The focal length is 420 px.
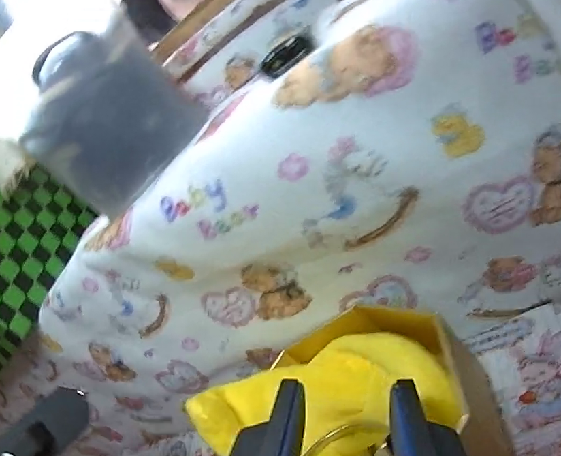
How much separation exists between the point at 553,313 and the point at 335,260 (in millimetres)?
105

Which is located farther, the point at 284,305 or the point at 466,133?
the point at 284,305

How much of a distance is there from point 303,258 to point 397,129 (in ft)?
0.22

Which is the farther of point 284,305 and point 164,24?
point 164,24

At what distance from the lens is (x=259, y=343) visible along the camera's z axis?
21.1 cm

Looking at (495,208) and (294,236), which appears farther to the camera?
(294,236)

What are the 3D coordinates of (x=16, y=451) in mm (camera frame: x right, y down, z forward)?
(-95, 70, 108)

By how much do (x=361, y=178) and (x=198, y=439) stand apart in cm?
22.3

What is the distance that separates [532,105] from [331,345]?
0.14m

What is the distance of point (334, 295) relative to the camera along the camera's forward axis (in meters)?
0.19

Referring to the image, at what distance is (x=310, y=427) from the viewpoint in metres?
0.18

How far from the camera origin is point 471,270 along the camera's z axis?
163 millimetres

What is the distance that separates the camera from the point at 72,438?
0.413 feet

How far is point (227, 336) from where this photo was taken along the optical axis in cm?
21.2

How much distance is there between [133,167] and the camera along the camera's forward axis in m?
0.18

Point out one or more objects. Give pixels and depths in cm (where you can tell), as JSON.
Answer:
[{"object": "yellow cloth", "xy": [351, 363], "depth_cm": 18.4}, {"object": "thin ring bangle", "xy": [333, 436]}]

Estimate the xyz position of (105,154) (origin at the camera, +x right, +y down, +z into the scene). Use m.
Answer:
(-0.082, -0.036, 0.181)

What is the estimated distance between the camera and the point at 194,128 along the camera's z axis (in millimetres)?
197
